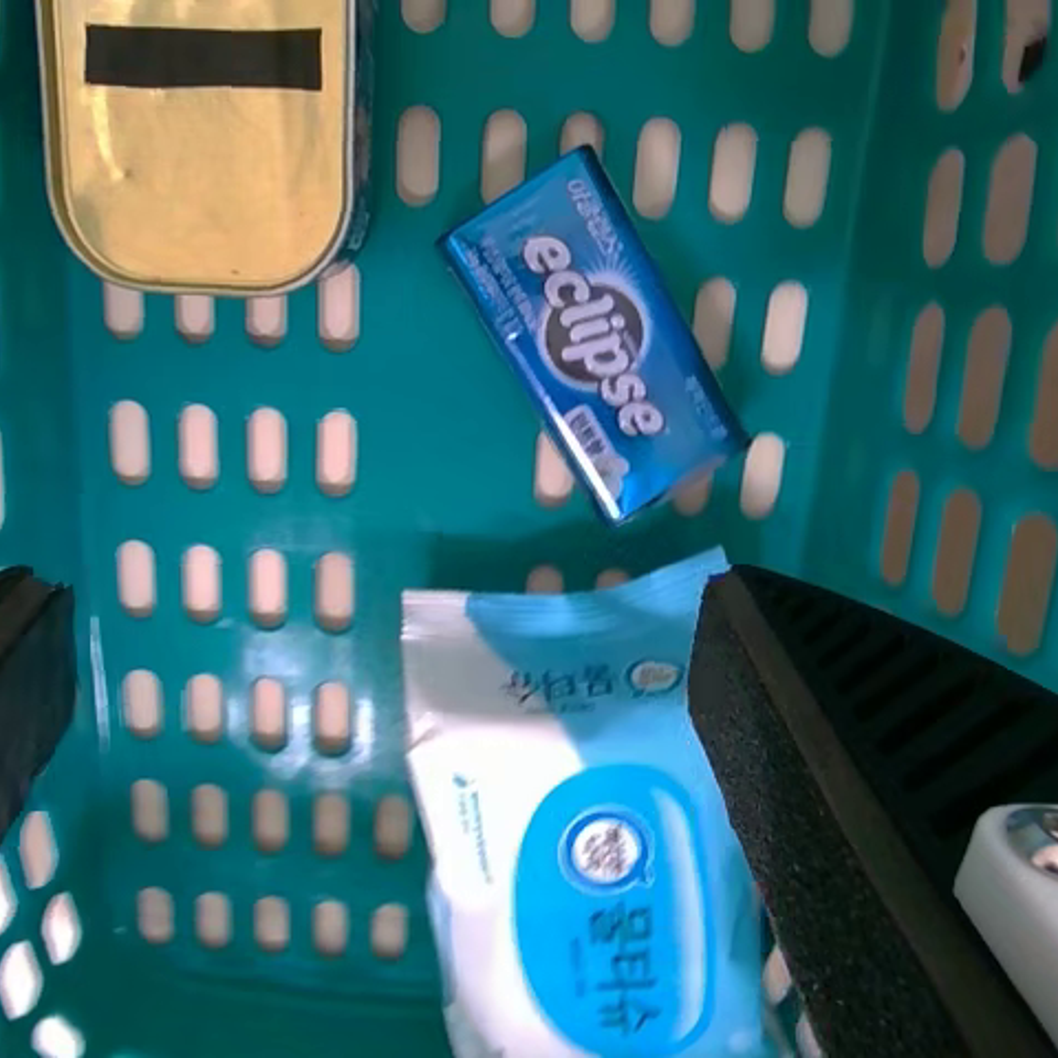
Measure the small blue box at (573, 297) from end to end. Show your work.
Actual size: about 7.4 cm
Edge pixels: (513, 193), (680, 483)
Size in the image = sqrt((680 - 513)^2 + (483 - 193)^2) = 335 px
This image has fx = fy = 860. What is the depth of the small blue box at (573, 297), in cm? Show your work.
Depth = focal length * actual size / size in the image = 860 * 7.4 / 335 = 19.0 cm
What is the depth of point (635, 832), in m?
0.188
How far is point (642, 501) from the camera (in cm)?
19.8
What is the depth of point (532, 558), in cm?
22.7
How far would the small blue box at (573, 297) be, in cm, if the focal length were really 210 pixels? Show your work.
Depth = focal length * actual size / size in the image = 210 * 7.4 / 335 = 4.6 cm
